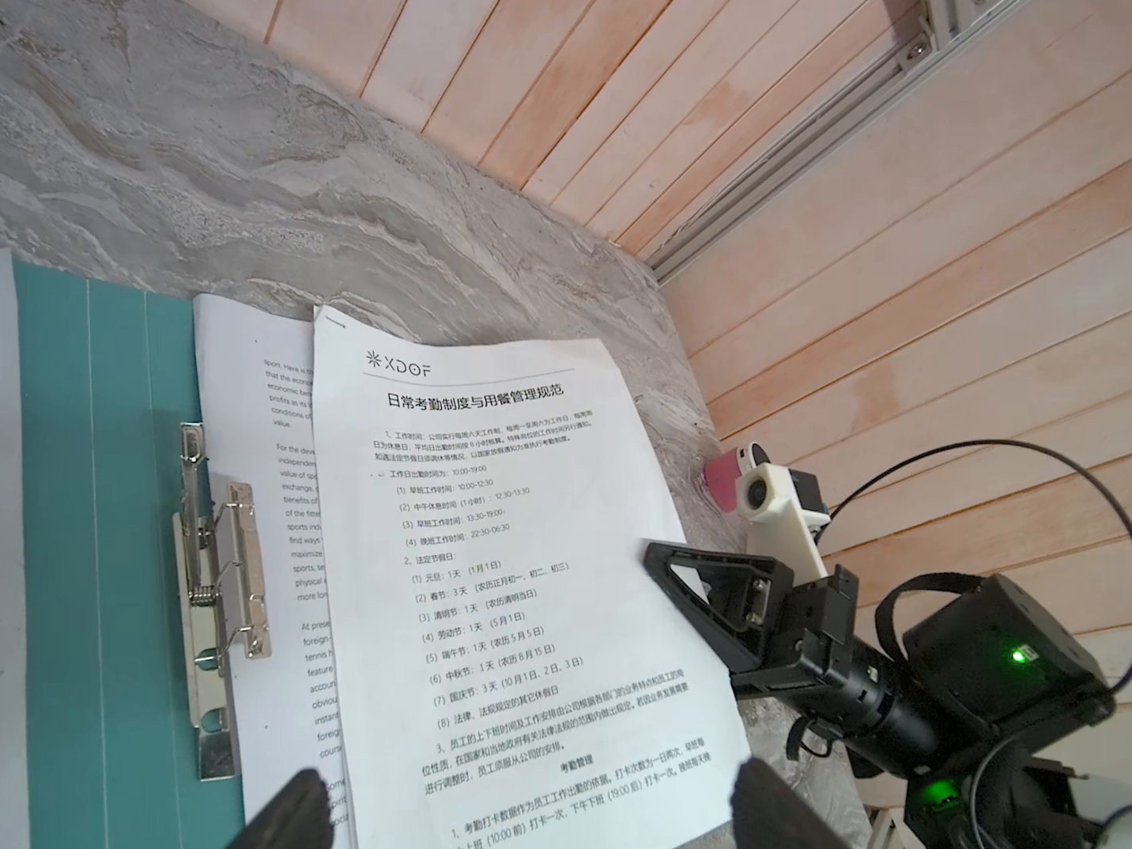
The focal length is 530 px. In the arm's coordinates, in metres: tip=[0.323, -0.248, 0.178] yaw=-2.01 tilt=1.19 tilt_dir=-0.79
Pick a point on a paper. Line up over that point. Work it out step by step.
Paper: pixel (542, 719)
Spot straight below the gripper: (229, 838)
Offset right in the image ≈ 0.140 m
Offset up in the image ≈ 0.053 m
Image right, in the arm's axes = (cos(yaw), sin(yaw)) = (cos(-2.01), sin(-2.01)) = (-0.425, -0.905)
Image up, in the arm's axes = (-sin(yaw), cos(yaw)) = (0.905, -0.425)
Move = offset right · image right + offset up · image up = 0.140 · (-0.425, -0.905) + 0.053 · (0.905, -0.425) = (-0.012, -0.149) m
Target = tip + move = (0.323, -0.248) + (-0.012, -0.149) = (0.311, -0.397) m
Length of the move = √((-0.012)² + (-0.149)²) = 0.149 m
Lined up already (within 0.02 m)? 0.149 ≥ 0.02, so no
